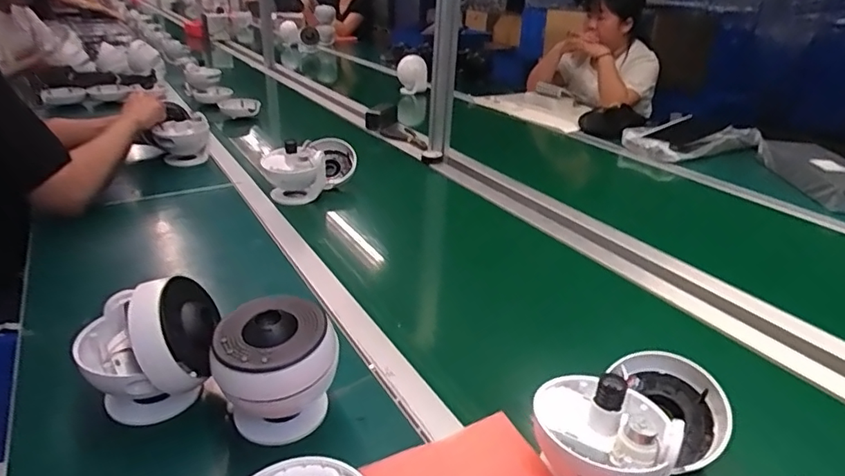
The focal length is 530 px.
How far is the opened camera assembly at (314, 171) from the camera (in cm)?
108.5
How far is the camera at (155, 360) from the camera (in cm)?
53.5
